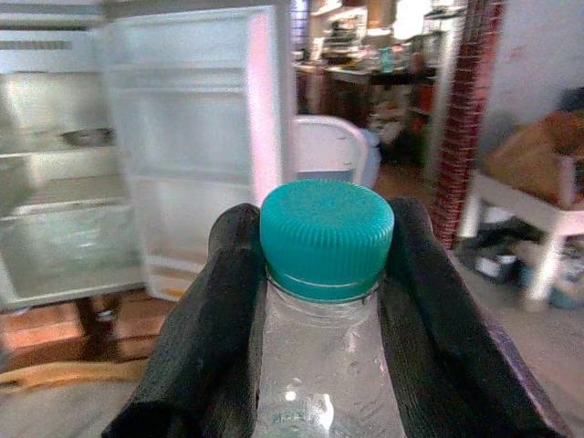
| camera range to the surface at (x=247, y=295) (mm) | 65 |
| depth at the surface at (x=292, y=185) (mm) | 88 |
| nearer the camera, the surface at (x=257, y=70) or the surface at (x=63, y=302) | surface at (x=257, y=70) |
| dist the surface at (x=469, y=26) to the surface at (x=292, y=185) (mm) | 1662 |
